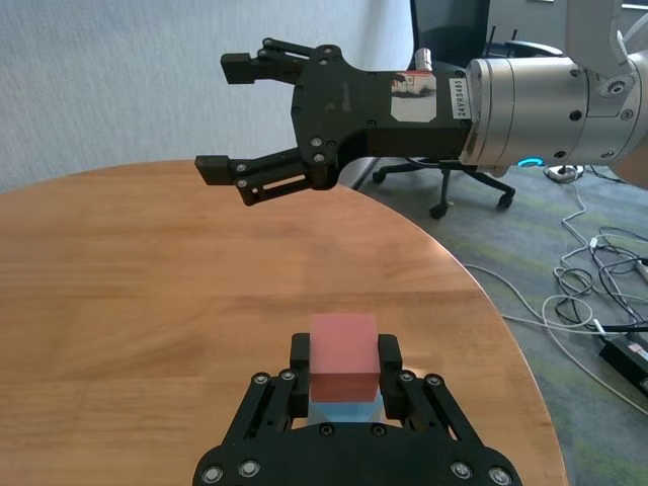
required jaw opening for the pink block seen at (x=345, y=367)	28 mm
